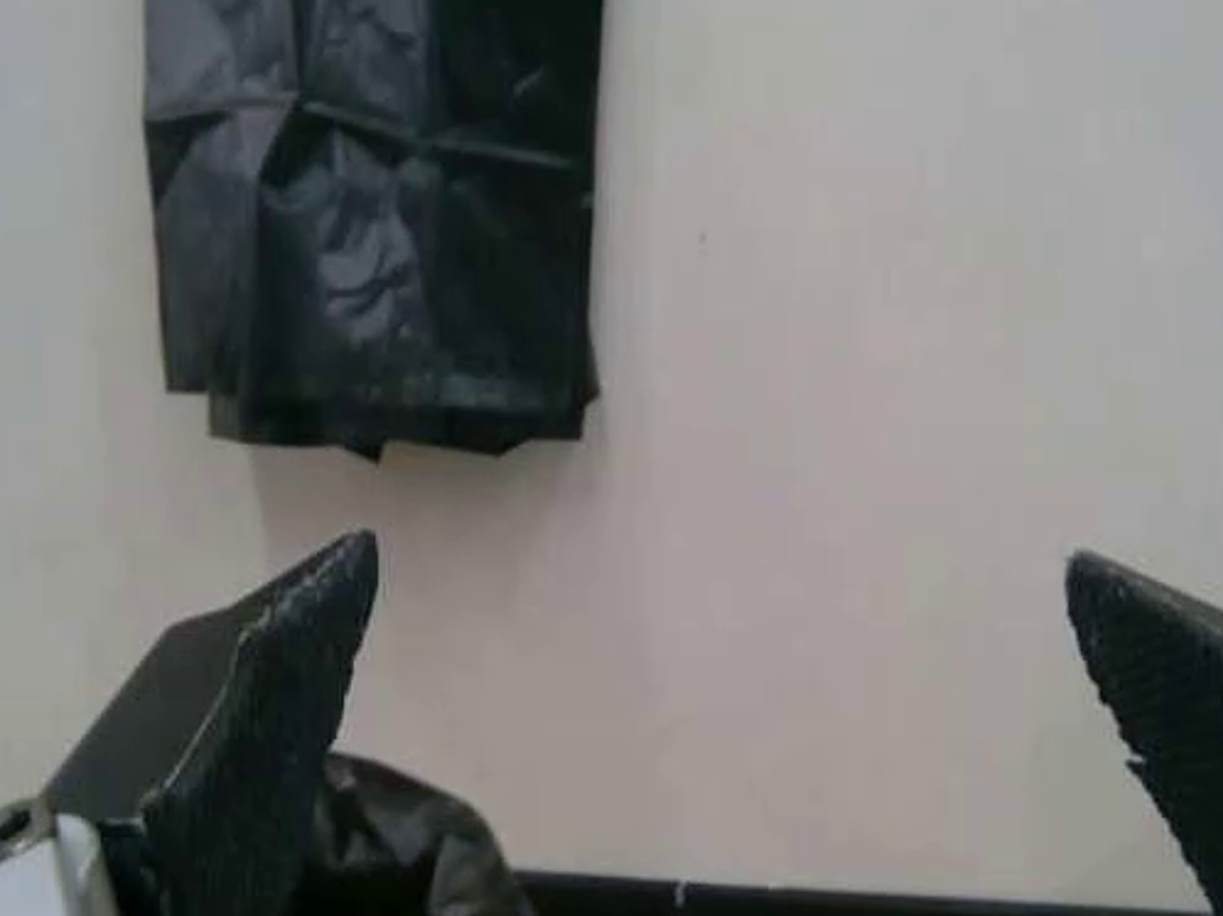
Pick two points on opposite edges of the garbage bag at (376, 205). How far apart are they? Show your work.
Actual size ~ 26.5 cm
Edge pixels: (155, 205), (590, 205)
Apparent size = 590 - 155 = 435 px
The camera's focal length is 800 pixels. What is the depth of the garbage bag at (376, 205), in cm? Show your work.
Depth = focal length * actual size / apparent size = 800 * 26.5 / 435 = 48.7 cm
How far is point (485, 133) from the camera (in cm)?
48.9
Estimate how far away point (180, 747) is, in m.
0.077
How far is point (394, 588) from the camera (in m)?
0.617
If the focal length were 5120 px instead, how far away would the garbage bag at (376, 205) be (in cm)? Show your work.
Depth = focal length * actual size / apparent size = 5120 * 26.5 / 435 = 311.9 cm
